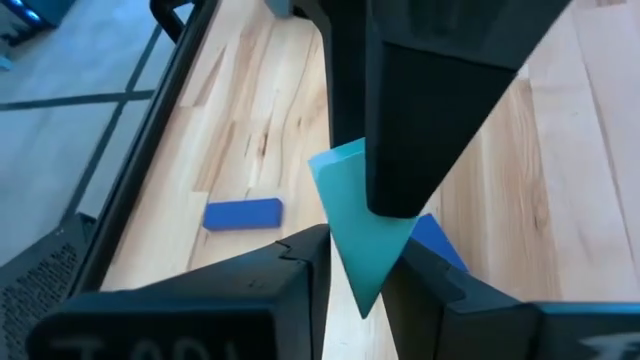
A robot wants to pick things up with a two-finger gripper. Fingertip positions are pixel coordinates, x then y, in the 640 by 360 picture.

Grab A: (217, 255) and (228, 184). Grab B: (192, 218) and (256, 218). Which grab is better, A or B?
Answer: A

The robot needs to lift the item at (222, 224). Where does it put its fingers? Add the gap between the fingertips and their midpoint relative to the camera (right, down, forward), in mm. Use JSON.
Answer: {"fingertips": [[241, 240], [247, 194]], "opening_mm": 47, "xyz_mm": [-75, 32, 311]}

